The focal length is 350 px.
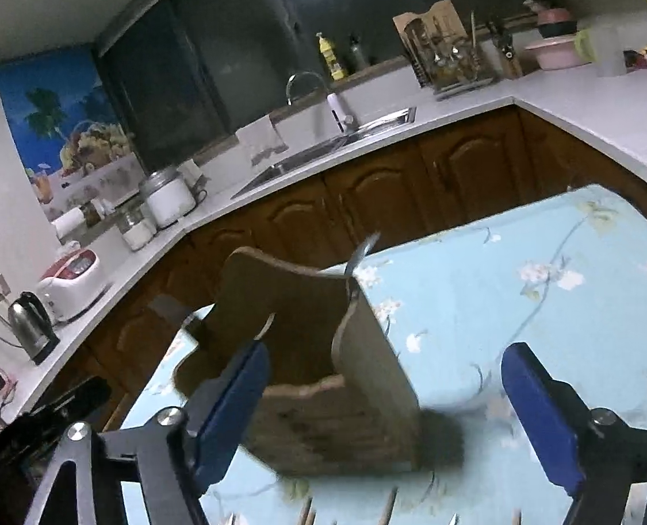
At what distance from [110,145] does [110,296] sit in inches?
55.21

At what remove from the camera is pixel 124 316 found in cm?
114.6

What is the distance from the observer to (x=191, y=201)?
72.59 inches

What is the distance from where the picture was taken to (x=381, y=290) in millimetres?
464

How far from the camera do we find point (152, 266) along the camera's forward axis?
132.9 cm

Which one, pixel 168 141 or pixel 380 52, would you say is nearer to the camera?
pixel 380 52

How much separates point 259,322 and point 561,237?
1.169ft

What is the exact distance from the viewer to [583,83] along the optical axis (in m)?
0.715

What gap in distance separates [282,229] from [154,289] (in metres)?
0.579

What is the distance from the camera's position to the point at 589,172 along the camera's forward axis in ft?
1.710

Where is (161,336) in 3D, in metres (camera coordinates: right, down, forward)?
(-0.640, 0.289, 1.265)

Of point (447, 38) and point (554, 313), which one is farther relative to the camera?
point (447, 38)

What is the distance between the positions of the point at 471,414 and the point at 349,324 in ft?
0.474

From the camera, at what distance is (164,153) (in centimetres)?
221.4

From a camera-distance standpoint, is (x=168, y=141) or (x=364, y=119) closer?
(x=364, y=119)

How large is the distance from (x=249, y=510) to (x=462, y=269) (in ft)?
1.190

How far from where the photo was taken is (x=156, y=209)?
174.0 cm

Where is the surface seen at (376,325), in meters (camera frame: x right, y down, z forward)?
(0.036, 0.043, 0.239)

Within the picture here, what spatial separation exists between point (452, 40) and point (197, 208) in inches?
59.65

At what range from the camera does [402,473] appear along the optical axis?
0.239 m

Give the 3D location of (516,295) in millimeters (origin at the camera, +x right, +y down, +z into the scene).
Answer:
(199, 36, 330)

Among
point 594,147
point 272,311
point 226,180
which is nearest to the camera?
point 272,311

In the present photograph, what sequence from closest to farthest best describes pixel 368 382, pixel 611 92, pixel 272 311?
pixel 368 382, pixel 272 311, pixel 611 92
